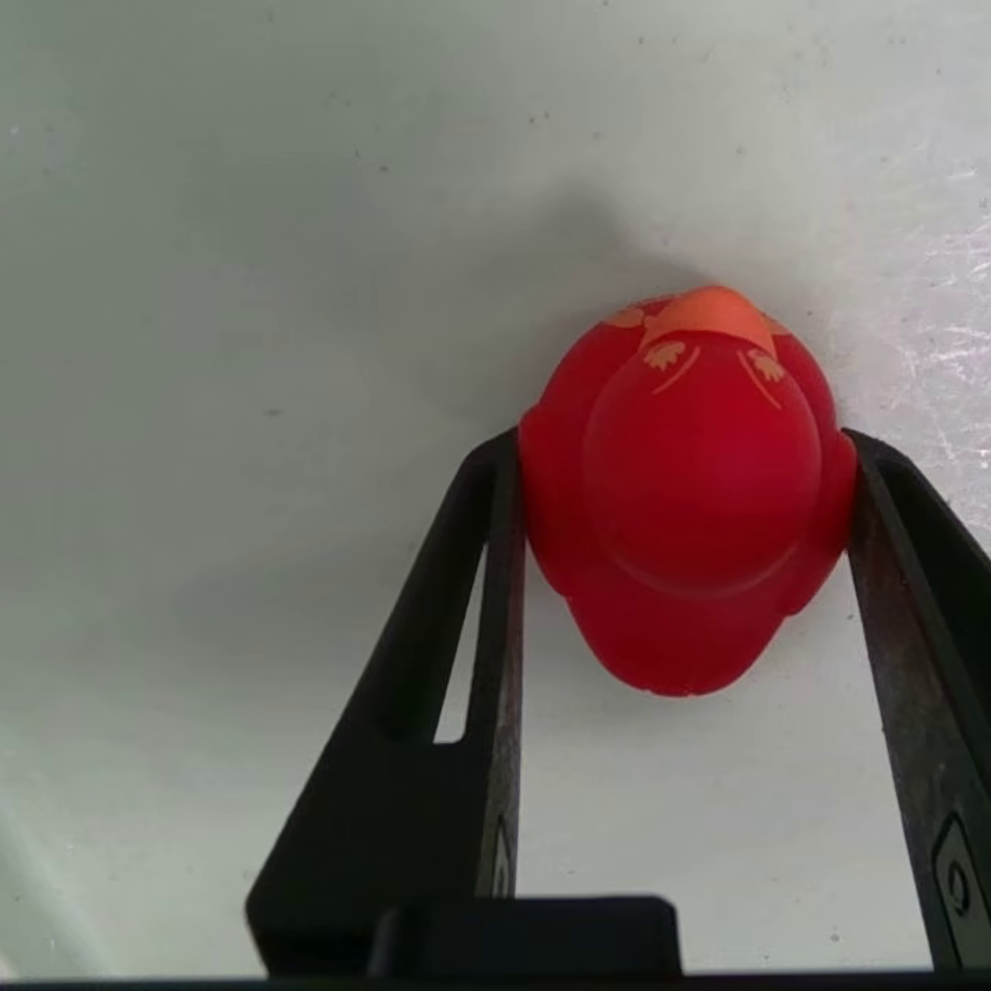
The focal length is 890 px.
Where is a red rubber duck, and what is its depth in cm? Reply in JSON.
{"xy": [688, 516], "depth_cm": 8.8}
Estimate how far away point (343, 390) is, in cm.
12.6
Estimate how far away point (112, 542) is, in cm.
13.7
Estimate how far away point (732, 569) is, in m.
0.092
